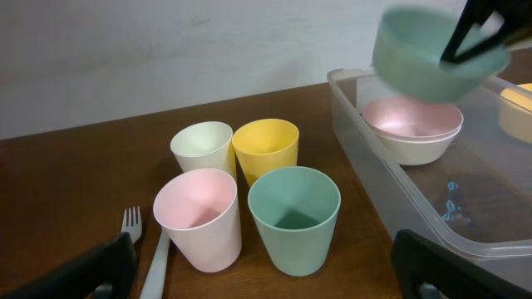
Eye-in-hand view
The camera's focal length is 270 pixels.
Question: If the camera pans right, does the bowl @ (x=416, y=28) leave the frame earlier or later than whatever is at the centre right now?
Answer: later

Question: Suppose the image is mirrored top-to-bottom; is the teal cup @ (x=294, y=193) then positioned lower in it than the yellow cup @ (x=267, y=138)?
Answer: no

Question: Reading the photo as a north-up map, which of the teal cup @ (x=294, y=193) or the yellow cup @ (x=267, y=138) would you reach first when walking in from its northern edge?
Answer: the yellow cup

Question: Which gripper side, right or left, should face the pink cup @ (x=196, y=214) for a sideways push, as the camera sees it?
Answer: left

